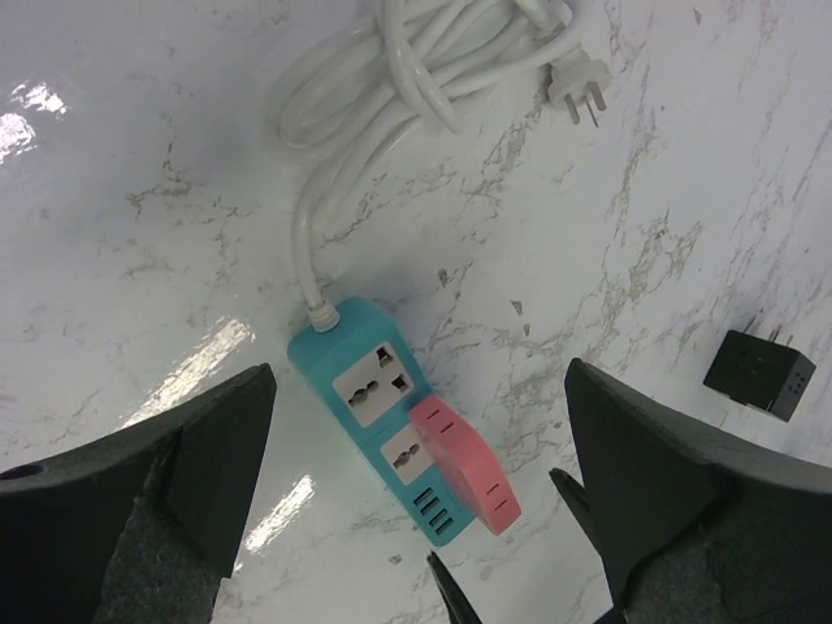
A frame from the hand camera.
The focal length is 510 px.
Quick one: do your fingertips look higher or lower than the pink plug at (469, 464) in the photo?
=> higher
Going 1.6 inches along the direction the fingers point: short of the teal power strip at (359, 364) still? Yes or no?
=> yes
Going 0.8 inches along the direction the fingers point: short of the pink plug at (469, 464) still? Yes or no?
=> no
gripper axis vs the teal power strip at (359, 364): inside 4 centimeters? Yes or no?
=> no
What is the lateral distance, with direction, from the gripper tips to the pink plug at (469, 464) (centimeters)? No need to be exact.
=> right: 2 centimeters
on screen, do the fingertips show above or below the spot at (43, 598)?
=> above
